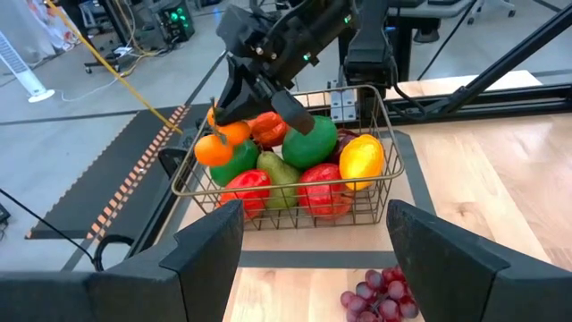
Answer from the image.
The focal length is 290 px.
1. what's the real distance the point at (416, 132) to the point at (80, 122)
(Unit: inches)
approximately 129.4 in
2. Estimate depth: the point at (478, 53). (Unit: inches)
approximately 98.8 in
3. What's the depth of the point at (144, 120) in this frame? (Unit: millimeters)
approximately 2666 mm
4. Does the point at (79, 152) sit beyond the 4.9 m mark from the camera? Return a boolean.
false
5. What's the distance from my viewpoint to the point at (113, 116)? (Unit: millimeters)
approximately 2843 mm
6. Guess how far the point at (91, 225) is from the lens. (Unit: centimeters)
approximately 172.3 cm
